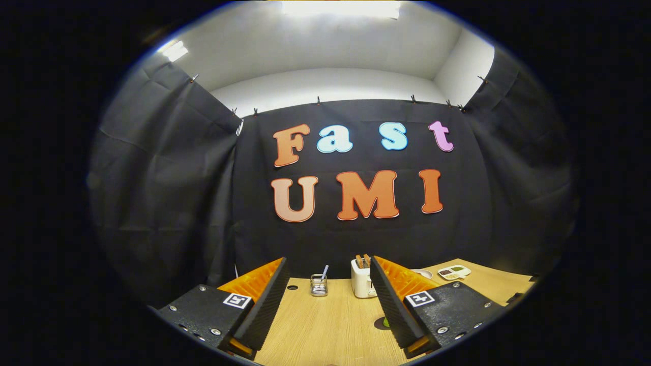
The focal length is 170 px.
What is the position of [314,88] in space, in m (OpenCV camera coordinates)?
(-0.222, -1.617, 1.905)

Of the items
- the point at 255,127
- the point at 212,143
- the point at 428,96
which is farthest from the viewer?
the point at 428,96

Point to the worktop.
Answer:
[325,330]

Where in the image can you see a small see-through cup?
[319, 285]

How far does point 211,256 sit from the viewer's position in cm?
66.2

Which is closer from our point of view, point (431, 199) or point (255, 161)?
point (431, 199)

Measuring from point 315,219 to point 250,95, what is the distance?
7.888 feet

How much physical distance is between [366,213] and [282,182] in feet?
1.73

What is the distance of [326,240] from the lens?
86.3 centimetres

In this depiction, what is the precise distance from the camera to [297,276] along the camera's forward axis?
2.748ft

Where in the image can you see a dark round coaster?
(380, 323)

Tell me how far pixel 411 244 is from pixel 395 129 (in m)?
0.85

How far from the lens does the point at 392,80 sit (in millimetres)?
1979

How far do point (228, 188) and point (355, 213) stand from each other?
79.3cm

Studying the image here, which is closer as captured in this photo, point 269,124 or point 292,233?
point 292,233

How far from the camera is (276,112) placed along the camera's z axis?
3.946 ft

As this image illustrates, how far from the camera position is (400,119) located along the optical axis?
3.432ft

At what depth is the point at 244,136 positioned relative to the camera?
1.11 m

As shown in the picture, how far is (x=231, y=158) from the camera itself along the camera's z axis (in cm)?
101.4

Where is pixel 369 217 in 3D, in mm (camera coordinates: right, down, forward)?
(212, 171, 867)
